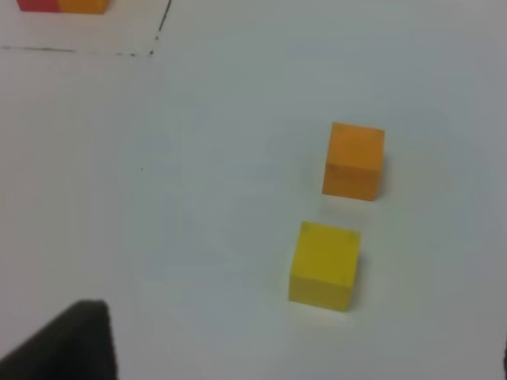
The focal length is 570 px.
If a conveyor moved the loose orange cube seen at (354, 160) sideways until it reached the gripper, would it carry the loose orange cube seen at (354, 160) right or left in the camera image?
left
With columns numbered from the right edge, is the column shift that would bring the loose orange cube seen at (354, 160) to the centre negative or positive?
positive
